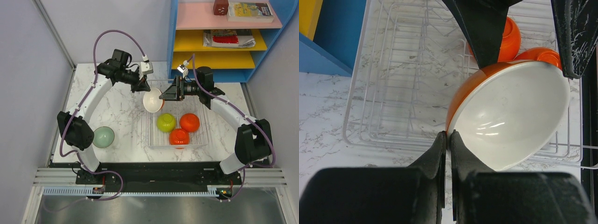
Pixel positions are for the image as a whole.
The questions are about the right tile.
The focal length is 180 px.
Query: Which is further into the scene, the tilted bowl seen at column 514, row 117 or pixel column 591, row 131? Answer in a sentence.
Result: Of the tilted bowl seen at column 514, row 117 and pixel column 591, row 131, the more distant from the viewpoint is pixel column 591, row 131.
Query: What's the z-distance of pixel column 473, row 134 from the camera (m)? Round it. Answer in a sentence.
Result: Looking through the camera, pixel column 473, row 134 is about 0.18 m away.
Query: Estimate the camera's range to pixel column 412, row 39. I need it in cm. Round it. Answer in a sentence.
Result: Pixel column 412, row 39 has a depth from the camera of 42 cm.
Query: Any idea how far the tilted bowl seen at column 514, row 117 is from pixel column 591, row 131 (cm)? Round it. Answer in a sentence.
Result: Measured in 3D, the distance from the tilted bowl seen at column 514, row 117 to pixel column 591, row 131 is 32 cm.
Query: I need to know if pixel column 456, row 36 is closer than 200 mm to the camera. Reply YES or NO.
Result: NO
